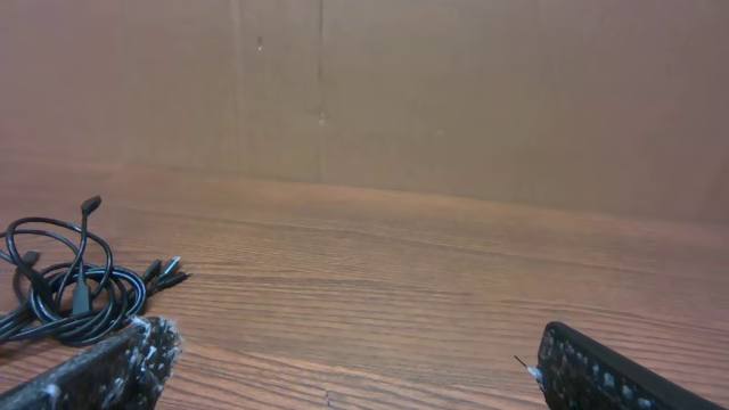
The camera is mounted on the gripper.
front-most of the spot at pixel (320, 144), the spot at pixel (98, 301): the spot at pixel (98, 301)
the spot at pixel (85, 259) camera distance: 42.4 cm
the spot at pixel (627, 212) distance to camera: 59.1 cm
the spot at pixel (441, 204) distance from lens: 59.3 cm
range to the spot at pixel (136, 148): 68.7 cm
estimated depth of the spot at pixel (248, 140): 64.5 cm
